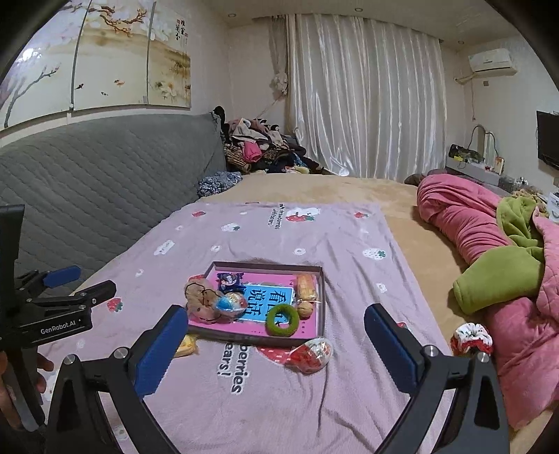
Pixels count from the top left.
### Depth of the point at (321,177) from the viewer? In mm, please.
1540mm

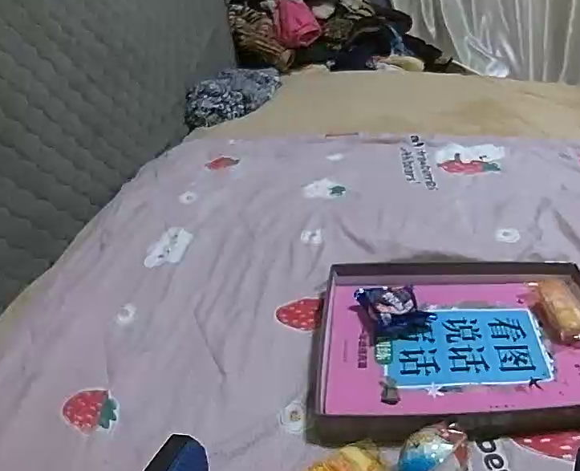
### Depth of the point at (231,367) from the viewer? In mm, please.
494mm

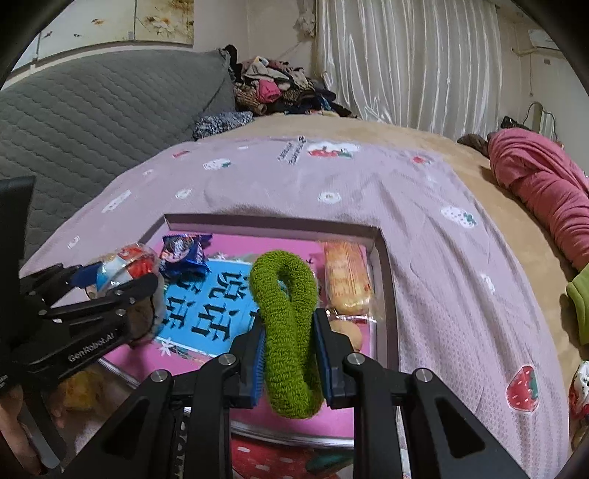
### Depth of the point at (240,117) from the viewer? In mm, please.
1078mm

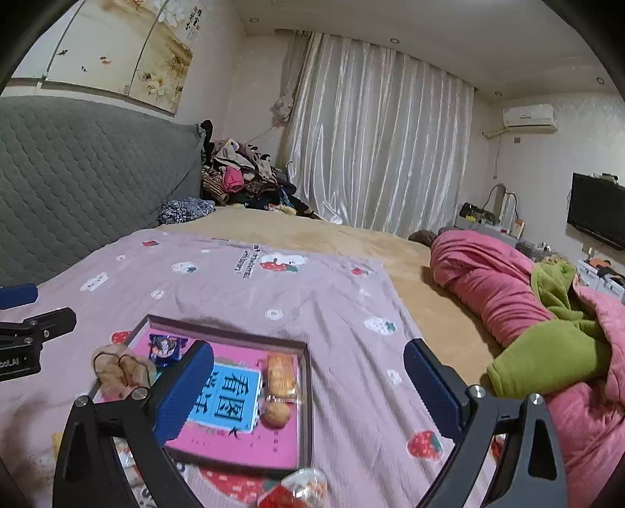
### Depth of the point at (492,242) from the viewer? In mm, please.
667mm

